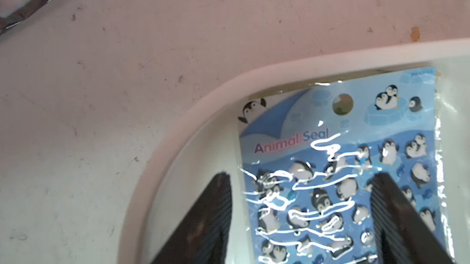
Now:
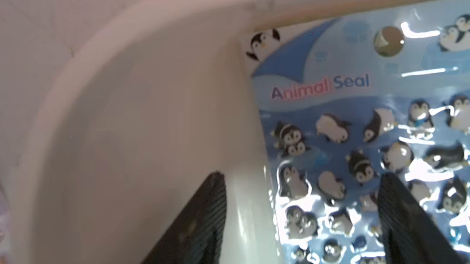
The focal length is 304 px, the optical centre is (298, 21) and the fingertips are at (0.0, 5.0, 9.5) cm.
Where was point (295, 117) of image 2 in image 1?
[272, 165]
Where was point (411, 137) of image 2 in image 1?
[356, 173]
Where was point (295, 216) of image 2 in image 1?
[268, 247]
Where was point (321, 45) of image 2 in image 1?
[296, 109]
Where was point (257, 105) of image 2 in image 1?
[243, 159]
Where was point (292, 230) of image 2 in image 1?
[266, 259]
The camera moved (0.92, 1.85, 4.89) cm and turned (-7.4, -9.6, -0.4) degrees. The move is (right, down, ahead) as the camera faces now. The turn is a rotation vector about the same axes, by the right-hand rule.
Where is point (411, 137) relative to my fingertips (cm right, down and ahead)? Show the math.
Same point in image 1: (356, 173)
Lens distortion: small
With the camera's turn undone = (356, 173) rotated by (7.4, 9.6, 0.4) degrees = (405, 133)
Disparity in x = 405 - 411 = -6 px, too small to triangulate
Depth ~ 10.6 cm
Right of the camera ~ 3.9 cm
Down from the camera ~ 3.8 cm
Offset = (right, down, depth) - fingertips = (3.9, 3.8, 10.6) - (0.0, 5.0, 9.5) = (3.9, -1.2, 1.1) cm
Would the fingertips close on that exact spot? no
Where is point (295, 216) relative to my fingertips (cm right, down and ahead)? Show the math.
Same point in image 1: (268, 247)
Lens distortion: small, but non-square pixels can throw off triangulation
Depth ~ 11.2 cm
Right of the camera ~ -0.1 cm
Down from the camera ~ 6.7 cm
Offset = (right, down, depth) - fingertips = (-0.1, 6.7, 11.2) - (0.0, 5.0, 9.5) = (-0.1, 1.7, 1.7) cm
Would the fingertips close on that exact spot? no
